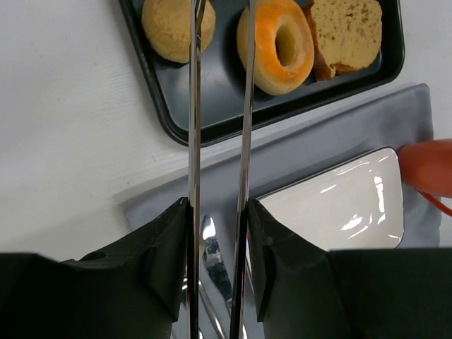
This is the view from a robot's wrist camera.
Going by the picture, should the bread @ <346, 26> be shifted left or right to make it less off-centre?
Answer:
left
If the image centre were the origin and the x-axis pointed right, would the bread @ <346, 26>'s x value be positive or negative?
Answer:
positive
